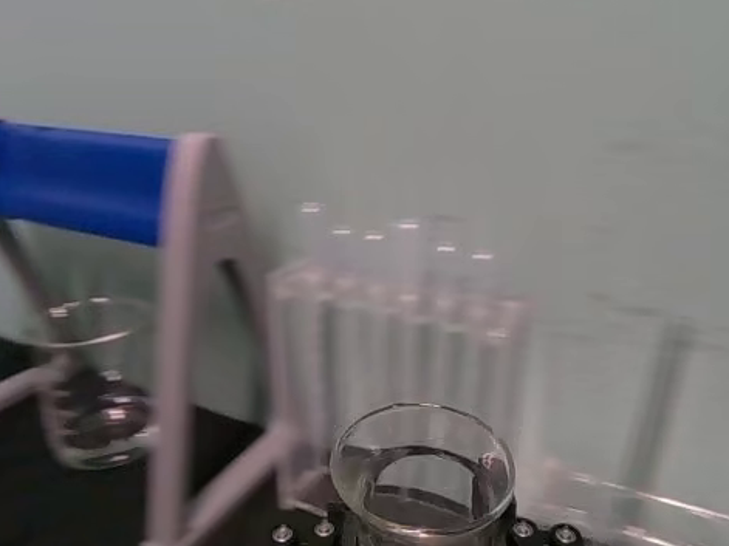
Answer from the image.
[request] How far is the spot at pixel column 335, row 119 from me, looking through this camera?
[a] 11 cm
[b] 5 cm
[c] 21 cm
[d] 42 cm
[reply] [d]
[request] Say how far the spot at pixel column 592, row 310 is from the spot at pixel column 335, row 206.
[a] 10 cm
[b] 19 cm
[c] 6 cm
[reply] [b]
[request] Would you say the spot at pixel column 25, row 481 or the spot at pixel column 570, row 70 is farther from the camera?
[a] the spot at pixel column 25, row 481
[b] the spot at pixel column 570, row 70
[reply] [a]
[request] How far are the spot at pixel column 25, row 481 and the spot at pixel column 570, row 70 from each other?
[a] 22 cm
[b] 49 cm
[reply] [b]
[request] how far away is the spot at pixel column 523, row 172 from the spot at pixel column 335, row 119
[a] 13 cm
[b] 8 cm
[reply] [a]
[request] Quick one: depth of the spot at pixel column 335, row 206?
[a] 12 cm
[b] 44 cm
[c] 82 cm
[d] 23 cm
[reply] [b]
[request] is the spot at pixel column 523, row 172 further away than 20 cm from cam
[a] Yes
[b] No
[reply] [a]
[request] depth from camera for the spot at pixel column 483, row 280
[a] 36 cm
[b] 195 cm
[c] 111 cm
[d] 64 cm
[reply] [a]
